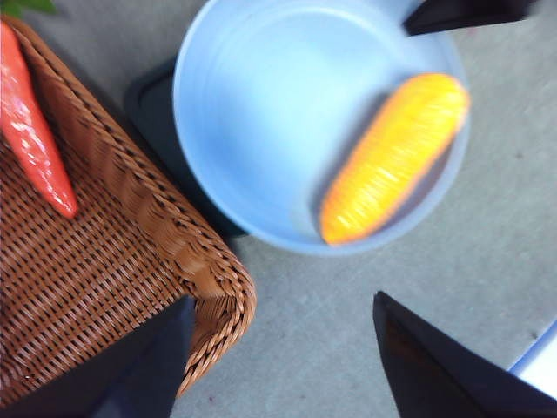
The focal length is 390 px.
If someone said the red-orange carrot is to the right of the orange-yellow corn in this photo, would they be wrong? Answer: yes
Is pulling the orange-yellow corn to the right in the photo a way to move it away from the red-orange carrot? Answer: yes
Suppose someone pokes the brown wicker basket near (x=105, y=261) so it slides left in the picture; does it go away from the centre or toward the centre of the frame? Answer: away from the centre
